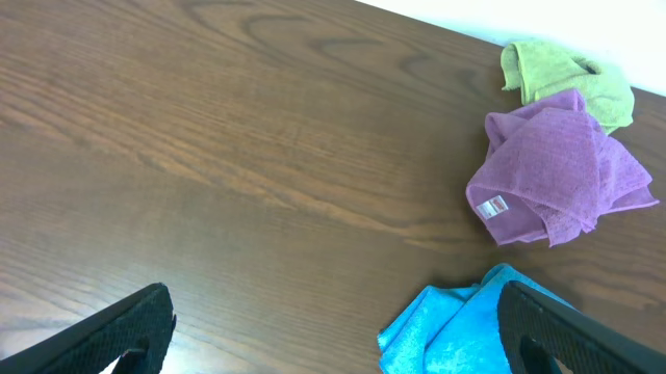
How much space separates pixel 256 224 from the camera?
408 mm

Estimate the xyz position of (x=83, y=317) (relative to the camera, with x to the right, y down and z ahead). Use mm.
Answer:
(-264, 142, 359)

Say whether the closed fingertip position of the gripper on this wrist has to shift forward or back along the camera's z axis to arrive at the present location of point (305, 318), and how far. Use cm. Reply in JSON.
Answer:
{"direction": "forward", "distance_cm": 28.8}

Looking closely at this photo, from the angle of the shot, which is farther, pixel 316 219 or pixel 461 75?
pixel 461 75

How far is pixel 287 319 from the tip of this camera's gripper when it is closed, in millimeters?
312

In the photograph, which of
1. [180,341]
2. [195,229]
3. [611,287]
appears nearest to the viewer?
[180,341]

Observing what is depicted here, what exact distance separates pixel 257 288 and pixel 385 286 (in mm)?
150

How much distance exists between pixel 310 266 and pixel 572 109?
398mm

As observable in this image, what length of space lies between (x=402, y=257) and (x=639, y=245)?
33.7 centimetres

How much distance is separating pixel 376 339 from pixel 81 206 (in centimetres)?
37.6

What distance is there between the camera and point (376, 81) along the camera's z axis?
0.488 meters

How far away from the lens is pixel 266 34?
0.491 metres

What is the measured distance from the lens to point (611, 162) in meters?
0.422

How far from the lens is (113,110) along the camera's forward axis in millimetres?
431

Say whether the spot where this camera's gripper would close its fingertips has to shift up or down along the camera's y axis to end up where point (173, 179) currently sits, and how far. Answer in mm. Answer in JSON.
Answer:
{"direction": "up", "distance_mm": 43}

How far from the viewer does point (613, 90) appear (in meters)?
0.456

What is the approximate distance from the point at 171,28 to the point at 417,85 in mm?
363

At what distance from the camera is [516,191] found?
1.281 feet

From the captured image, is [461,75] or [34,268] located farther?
[461,75]

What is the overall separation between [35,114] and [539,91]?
666 millimetres

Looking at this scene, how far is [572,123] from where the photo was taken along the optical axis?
39.5 centimetres

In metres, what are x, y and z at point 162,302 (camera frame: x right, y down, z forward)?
(-0.045, 0.032, 0.091)

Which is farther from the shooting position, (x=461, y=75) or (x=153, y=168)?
(x=461, y=75)

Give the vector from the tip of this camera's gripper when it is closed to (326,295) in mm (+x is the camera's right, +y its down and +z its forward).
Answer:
(-4, 93, 298)

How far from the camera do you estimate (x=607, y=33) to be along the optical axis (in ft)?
1.571

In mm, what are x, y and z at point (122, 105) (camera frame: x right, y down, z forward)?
(-269, -104, 434)

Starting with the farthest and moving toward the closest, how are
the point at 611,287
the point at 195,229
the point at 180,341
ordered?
the point at 611,287
the point at 195,229
the point at 180,341
